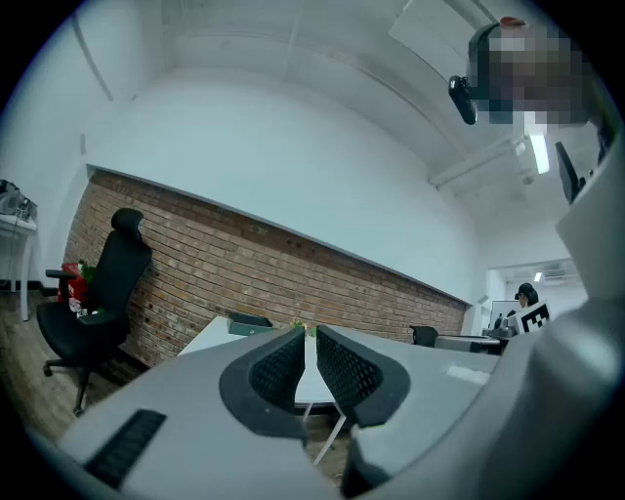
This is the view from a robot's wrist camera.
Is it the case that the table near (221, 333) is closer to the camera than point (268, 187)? Yep.
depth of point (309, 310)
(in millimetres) The z-distance from the camera to point (309, 310) is 1048mm.
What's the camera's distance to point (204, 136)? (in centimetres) The depth of point (204, 136) is 83.4cm.
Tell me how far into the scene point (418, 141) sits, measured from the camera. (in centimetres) Looking through the camera, point (418, 141) is about 149.4cm away.
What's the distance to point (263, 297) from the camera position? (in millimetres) The distance between the lens and point (263, 297) is 965mm.
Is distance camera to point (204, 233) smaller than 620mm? Nope.
